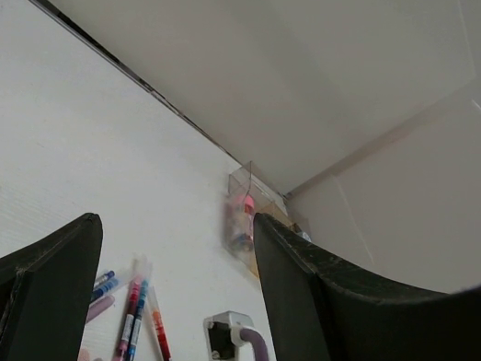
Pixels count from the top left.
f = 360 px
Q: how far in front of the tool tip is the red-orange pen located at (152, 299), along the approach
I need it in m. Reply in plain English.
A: To be level with the red-orange pen located at (152, 299), the gripper must still advance 0.082 meters.
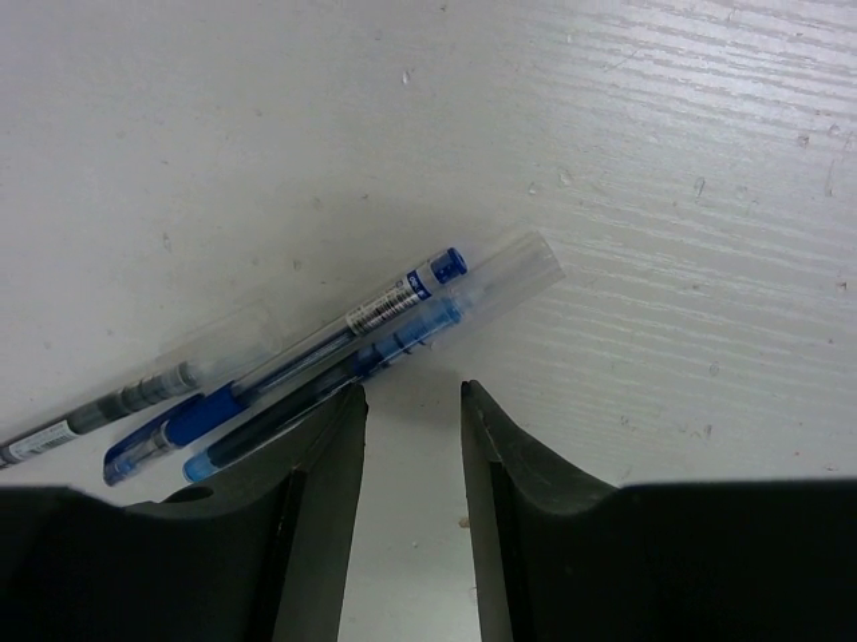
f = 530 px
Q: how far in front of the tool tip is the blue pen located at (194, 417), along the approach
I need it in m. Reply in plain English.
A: To be level with the blue pen located at (194, 417), the gripper must still advance 0.005 meters.
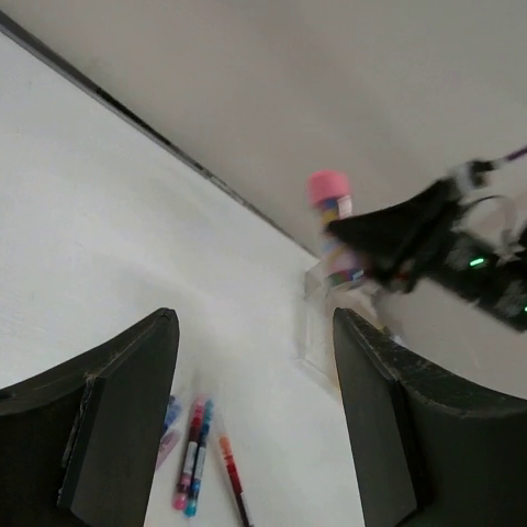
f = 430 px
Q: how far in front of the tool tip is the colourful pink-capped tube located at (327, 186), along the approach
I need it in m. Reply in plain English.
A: To be level with the colourful pink-capped tube located at (327, 186), the gripper must still advance 0.267 meters.
